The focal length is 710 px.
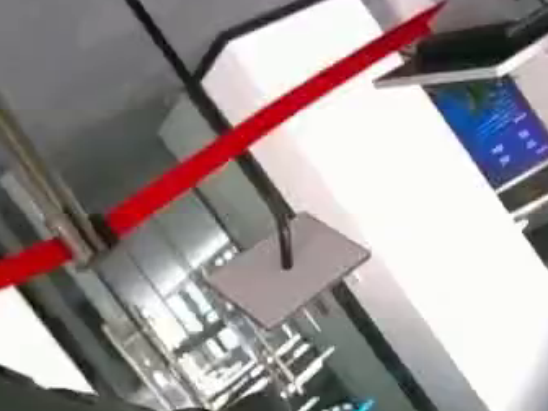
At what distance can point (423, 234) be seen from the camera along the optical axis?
11.709ft

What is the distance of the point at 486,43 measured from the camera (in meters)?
1.27

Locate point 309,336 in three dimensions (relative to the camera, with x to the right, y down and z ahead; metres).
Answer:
(0.222, 0.815, 4.320)

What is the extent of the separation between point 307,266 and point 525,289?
2.56 meters

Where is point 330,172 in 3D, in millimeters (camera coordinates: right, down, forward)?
(285, -160, 3492)

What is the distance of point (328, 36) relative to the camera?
3.83 meters

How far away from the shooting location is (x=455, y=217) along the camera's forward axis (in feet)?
12.09

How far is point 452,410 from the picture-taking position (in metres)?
3.60

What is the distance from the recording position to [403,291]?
3.44 m

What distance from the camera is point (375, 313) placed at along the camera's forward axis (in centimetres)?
375.1

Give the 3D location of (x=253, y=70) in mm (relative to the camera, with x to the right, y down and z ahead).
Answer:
(-86, -657, 3601)

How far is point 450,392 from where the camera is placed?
3.55 metres

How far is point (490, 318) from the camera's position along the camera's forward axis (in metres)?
3.54
